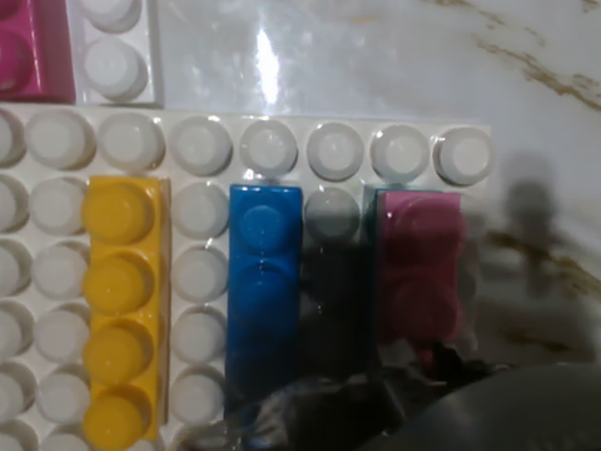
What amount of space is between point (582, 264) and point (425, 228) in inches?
5.52

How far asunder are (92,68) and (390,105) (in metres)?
0.148

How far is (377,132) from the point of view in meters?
0.273

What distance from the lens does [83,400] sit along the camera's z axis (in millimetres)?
282

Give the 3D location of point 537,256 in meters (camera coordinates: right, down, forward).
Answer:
(0.135, 0.017, 0.317)

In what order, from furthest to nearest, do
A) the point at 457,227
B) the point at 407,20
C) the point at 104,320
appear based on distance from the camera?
the point at 407,20, the point at 104,320, the point at 457,227

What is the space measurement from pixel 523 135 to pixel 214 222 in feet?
0.569

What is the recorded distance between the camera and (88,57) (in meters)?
0.264

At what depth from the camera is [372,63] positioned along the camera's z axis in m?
0.300

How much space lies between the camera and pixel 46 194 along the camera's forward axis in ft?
0.879

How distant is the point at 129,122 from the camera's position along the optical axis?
0.265 m

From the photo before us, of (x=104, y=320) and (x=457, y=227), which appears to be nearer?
(x=457, y=227)

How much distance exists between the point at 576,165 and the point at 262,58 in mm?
182

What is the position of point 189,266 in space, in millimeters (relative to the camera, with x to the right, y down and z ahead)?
(-54, 20, 278)

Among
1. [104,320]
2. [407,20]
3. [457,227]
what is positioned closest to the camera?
[457,227]

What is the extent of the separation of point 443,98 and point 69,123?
187 mm

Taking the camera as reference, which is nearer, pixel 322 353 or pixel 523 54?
pixel 322 353

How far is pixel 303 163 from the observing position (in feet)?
0.909

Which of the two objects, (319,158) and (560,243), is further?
(560,243)

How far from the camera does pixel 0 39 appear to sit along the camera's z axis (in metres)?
0.243

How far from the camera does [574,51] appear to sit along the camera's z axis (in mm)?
301

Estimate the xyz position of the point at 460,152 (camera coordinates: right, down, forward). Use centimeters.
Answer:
(7.6, -3.5, 26.8)

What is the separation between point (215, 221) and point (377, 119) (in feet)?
0.336
